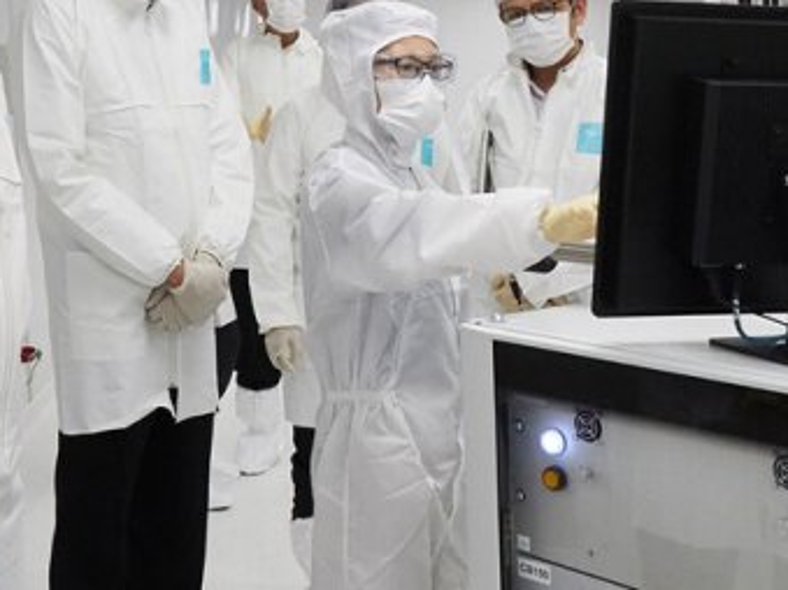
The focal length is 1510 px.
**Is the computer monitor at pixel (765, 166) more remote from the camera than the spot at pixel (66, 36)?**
No.

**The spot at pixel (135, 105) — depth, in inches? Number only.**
110.0

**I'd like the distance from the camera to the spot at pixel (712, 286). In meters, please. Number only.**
1.685

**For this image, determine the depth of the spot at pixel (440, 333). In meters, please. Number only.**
2.384

